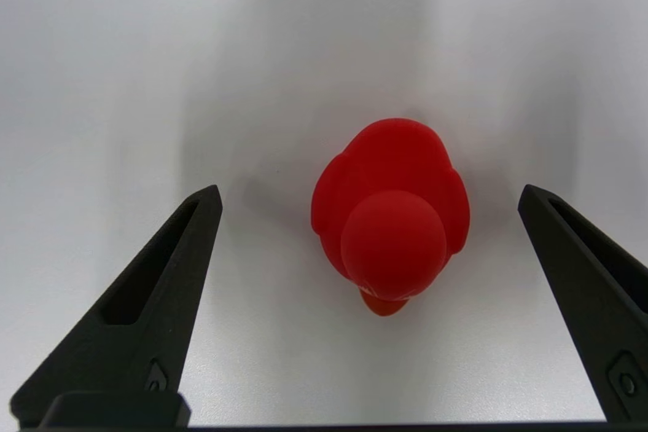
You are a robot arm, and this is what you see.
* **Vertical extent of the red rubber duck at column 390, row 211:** 3.6 cm
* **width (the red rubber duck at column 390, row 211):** 4.6 cm
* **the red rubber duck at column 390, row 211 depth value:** 10.1 cm
